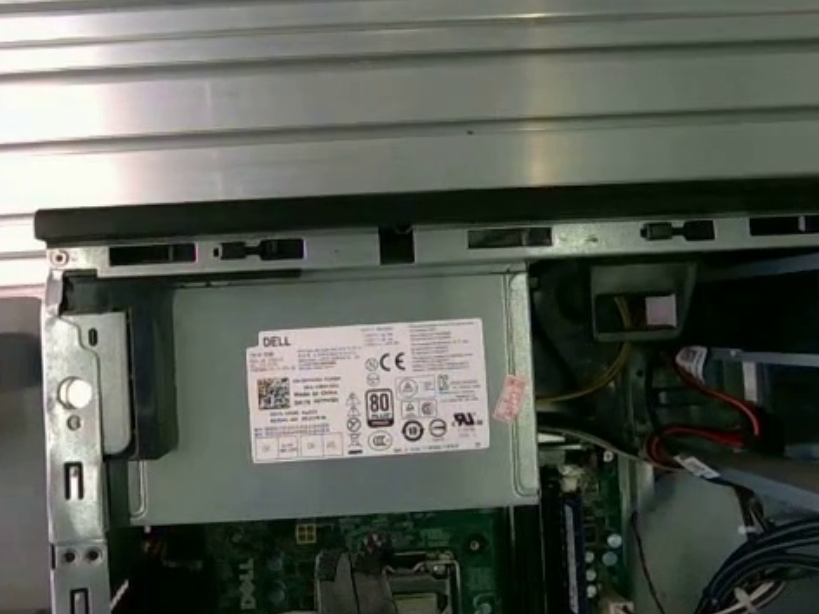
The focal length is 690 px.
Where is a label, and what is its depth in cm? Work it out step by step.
Location: (368, 389)
Endpoints: (249, 398), (485, 383)
Size in pixels = √((485 − 249)² + (398 − 383)²) = 236 px
Real size ≈ 7.6 cm
Depth = focal length × real size / size in pixels = 690 × 7.6 / 236 = 22.2 cm
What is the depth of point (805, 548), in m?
0.304
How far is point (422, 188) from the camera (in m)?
0.384
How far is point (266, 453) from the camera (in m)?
0.221
